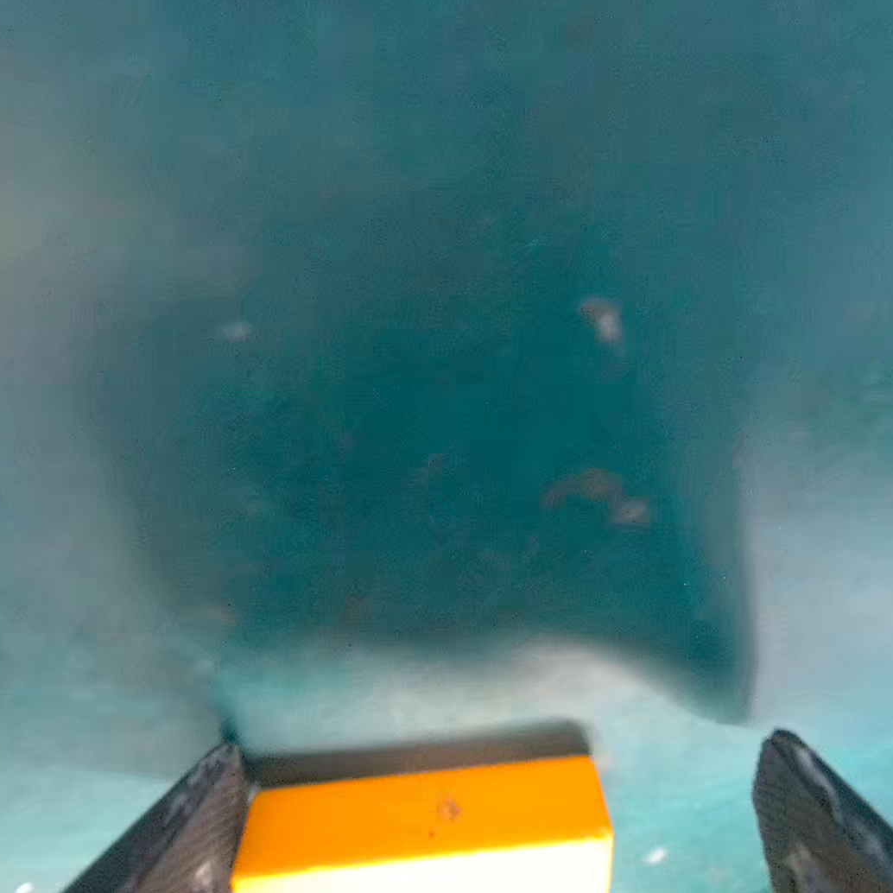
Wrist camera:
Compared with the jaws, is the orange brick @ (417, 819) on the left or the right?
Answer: left
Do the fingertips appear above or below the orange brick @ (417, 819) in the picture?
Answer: above
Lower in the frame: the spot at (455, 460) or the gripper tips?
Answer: the gripper tips
